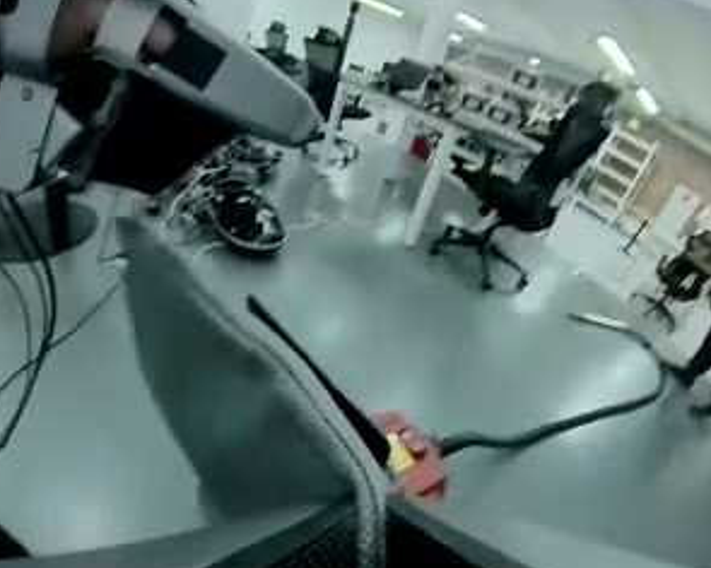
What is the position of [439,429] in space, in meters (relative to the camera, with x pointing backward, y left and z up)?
(-1.074, -0.266, -0.462)

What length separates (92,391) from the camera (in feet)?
2.814

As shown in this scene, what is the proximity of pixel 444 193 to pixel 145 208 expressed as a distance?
97.34 inches

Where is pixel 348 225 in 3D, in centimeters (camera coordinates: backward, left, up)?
(-212.0, 4.4, 34.6)

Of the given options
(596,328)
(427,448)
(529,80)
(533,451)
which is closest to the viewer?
(427,448)

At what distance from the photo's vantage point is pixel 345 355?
1.247 metres

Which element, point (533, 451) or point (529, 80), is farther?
point (529, 80)

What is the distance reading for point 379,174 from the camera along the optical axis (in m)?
3.154

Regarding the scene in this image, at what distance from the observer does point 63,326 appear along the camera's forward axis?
0.988m

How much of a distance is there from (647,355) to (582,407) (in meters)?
1.094

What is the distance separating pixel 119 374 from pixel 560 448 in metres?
1.484

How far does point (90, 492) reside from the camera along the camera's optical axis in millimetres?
653

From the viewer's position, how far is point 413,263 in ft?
6.376

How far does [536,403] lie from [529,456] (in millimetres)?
279

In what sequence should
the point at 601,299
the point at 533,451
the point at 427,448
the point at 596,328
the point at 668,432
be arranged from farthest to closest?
the point at 601,299 → the point at 596,328 → the point at 668,432 → the point at 533,451 → the point at 427,448

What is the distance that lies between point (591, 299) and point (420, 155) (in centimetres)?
267.5

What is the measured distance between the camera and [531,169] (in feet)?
5.481

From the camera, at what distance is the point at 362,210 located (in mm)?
2363

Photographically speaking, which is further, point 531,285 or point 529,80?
point 529,80

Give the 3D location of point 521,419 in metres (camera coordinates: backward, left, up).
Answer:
(-1.193, -0.610, -0.496)

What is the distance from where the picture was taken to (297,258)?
1.663m

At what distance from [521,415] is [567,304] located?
1238 mm

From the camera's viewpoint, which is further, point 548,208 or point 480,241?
point 480,241
